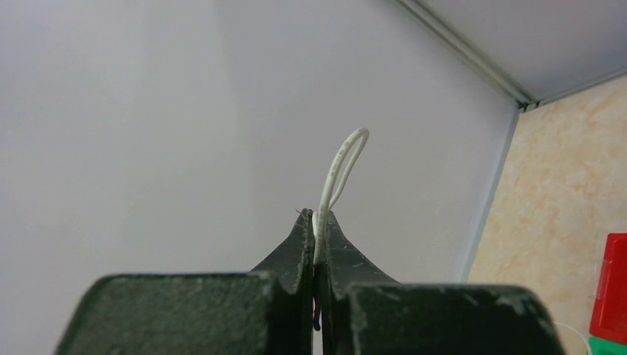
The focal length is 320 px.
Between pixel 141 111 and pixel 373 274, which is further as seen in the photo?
pixel 141 111

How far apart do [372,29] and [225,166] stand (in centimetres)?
41.9

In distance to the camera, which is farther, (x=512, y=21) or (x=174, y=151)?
(x=512, y=21)

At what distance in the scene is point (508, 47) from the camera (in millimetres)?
684

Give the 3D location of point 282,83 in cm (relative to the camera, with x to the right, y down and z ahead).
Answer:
(-6.6, -16.9, 57.5)

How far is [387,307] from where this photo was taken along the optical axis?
32 millimetres

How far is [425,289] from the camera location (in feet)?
0.11

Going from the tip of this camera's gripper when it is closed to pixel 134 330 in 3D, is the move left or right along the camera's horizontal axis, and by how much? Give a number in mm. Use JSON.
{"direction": "left", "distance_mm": 18}

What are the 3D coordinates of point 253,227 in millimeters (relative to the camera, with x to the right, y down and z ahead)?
(-106, 80, 516)

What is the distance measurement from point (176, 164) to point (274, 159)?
155 millimetres

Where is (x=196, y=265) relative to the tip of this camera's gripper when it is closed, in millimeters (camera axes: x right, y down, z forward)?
(-184, 113, 328)

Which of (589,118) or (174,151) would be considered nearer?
(174,151)

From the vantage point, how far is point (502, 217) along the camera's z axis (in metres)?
0.61

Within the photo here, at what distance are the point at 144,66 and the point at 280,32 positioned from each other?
243 mm

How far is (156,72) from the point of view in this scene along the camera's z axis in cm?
50.2

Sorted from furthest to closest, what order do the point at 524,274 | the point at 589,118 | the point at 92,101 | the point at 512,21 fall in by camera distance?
the point at 512,21
the point at 589,118
the point at 524,274
the point at 92,101

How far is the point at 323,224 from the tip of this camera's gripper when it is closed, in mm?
28

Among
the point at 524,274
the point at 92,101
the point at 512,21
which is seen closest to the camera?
the point at 92,101

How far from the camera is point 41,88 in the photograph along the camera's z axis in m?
0.44

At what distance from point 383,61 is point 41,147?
1.961 feet

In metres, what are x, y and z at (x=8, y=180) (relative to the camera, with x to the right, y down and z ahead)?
(-0.406, 0.003, 0.413)

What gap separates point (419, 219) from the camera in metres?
0.63

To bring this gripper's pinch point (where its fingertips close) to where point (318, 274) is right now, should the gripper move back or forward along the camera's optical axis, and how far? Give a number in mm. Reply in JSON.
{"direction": "back", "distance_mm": 62}

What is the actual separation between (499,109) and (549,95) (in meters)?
0.11

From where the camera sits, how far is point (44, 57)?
451 millimetres

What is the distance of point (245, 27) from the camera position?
569 millimetres

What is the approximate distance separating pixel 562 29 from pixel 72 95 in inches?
33.46
